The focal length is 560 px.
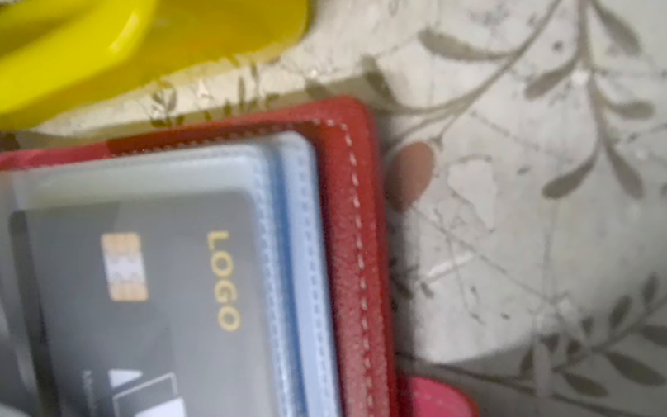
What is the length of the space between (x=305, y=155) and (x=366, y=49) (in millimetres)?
18

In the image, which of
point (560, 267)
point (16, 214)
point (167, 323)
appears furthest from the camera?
point (16, 214)

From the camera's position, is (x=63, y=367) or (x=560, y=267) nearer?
(x=560, y=267)

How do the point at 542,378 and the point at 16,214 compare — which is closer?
the point at 542,378

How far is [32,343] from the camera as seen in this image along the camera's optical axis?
0.12 metres

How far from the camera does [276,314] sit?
0.09m

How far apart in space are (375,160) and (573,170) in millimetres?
29

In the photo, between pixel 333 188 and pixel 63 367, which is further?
pixel 63 367

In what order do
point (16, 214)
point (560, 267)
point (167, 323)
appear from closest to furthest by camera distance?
point (560, 267) < point (167, 323) < point (16, 214)

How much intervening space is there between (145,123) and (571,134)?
0.08m

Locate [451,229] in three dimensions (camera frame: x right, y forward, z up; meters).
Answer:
(0.018, 0.084, -0.003)

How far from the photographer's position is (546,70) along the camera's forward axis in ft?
0.25

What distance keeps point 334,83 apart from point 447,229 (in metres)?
0.03

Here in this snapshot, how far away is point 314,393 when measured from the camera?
0.288 ft

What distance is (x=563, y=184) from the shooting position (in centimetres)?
7.4

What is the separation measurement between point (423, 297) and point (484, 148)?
0.077ft

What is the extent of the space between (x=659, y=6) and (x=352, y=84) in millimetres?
45

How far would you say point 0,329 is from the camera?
12.6 centimetres

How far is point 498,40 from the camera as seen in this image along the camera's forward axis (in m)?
0.08

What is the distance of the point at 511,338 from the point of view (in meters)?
0.08

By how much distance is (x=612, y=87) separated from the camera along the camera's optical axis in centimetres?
7.1

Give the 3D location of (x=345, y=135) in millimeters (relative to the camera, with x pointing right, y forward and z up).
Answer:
(2, 88, 10)

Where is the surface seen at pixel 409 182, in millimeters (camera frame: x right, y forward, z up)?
(12, 87, 4)
